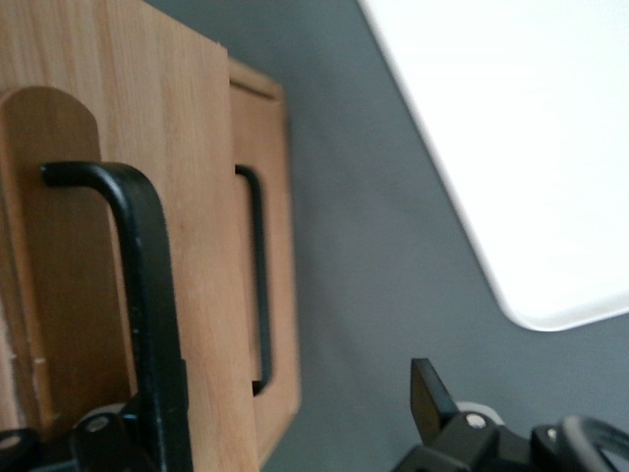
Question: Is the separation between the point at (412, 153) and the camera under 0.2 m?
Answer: No

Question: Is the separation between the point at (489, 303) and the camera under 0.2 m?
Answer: No

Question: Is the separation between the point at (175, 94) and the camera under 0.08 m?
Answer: No

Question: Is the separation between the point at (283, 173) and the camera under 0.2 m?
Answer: No

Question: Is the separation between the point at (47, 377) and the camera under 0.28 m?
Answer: Yes

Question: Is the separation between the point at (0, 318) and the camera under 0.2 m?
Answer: Yes

